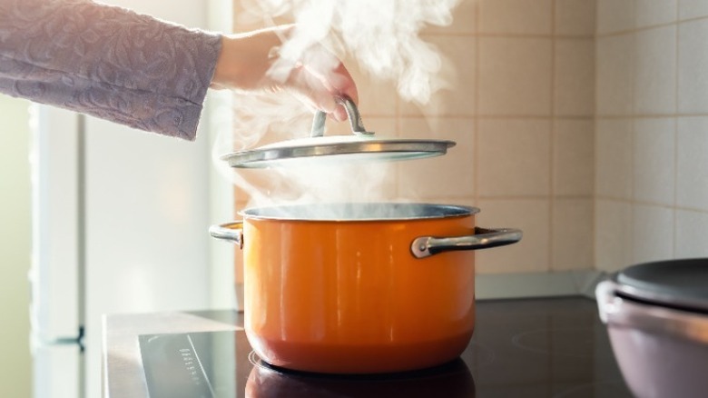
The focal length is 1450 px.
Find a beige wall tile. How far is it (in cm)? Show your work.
Location: (655, 71)
Endpoints: (653, 114), (657, 27)
Span in pixels = √((657 − 653)² + (114 − 27)²) = 87 px
Actual span ≈ 9.8 cm
Distance from the camera = focal length × actual span / span in pixels = 1450 × 9.8 / 87 = 163.3 cm
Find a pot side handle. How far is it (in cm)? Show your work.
Location: (465, 241)
Endpoints: (410, 249), (522, 233)
Span in pixels = √((522 − 410)² + (249 − 233)²) = 113 px
Actual span ≈ 9.6 cm
Distance from the camera = focal length × actual span / span in pixels = 1450 × 9.6 / 113 = 123.2 cm
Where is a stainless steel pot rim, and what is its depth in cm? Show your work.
Location: (358, 211)
Endpoints: (240, 213), (478, 211)
Span in pixels = √((478 − 240)² + (213 − 211)²) = 238 px
Actual span ≈ 23.0 cm
Distance from the camera = focal length × actual span / span in pixels = 1450 × 23.0 / 238 = 140.1 cm
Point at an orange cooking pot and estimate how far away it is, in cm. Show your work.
Location: (360, 283)
Endpoints: (246, 288), (518, 239)
Span in pixels = √((518 − 246)² + (288 − 239)²) = 276 px
Actual span ≈ 23.8 cm
Distance from the camera = focal length × actual span / span in pixels = 1450 × 23.8 / 276 = 125.0 cm
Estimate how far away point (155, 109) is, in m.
1.363
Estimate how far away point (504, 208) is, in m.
1.784
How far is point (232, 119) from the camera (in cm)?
169.6
